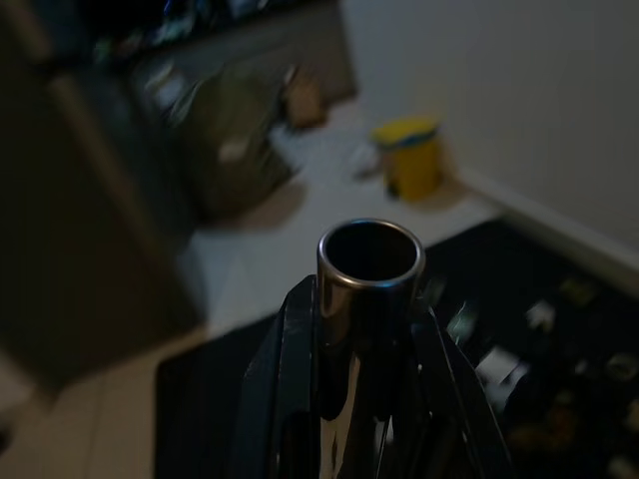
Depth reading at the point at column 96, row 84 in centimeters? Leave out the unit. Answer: 95.0
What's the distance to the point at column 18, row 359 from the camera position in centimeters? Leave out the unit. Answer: 96.1
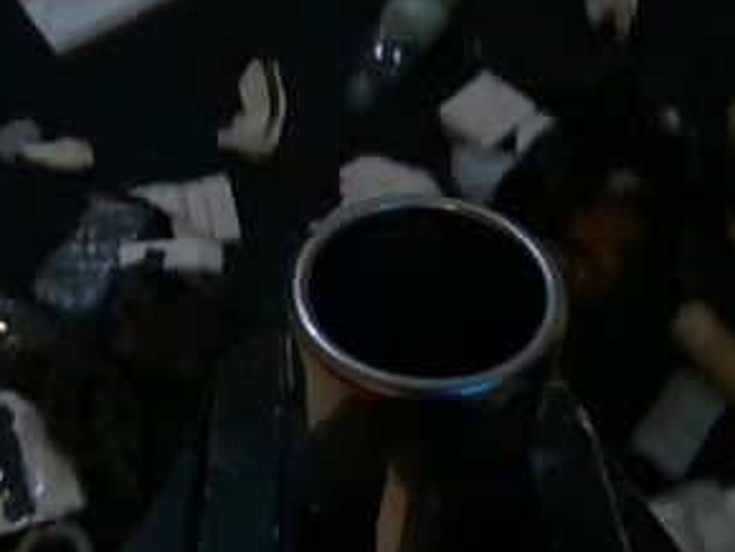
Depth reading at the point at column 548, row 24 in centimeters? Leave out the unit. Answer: 86.4
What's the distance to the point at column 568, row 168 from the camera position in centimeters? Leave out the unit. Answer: 67.8
